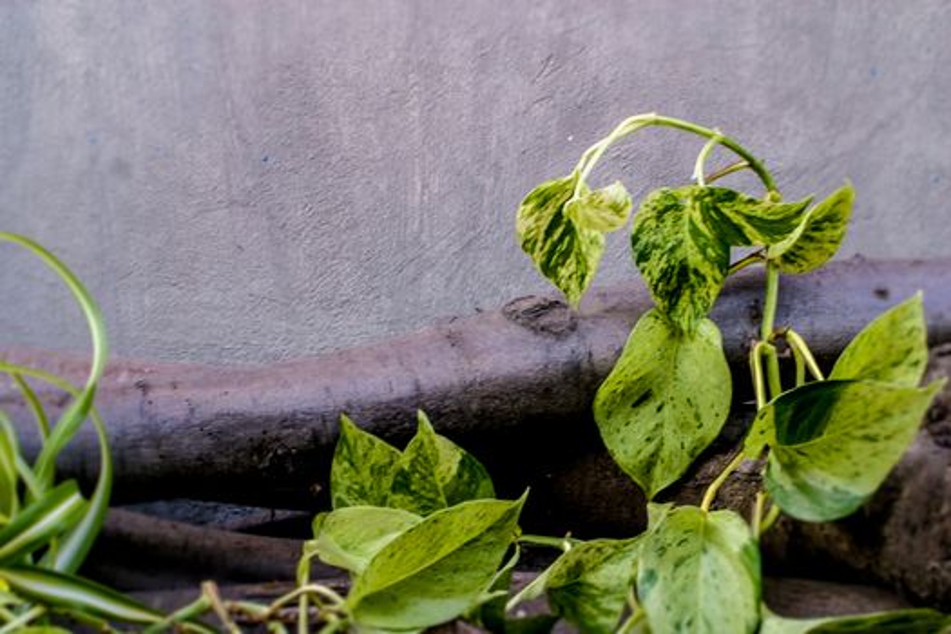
Input: how far away is the variegated green leaf seen at (835, 442) from the camera in this shot
[cm] A rough figure will do.
Output: approx. 77 centimeters
Input: how far away is the point at (346, 410) from the camera in this shot
[cm] A rough figure will do.
Output: approx. 95 centimeters
Input: how far away is the point at (814, 247) from the camera in this shot
[cm] A rough figure will do.
Output: approx. 91 centimeters
Input: how far away is the point at (163, 442) from the camera in this shot
[cm] A rough figure will do.
Output: approx. 92 centimeters
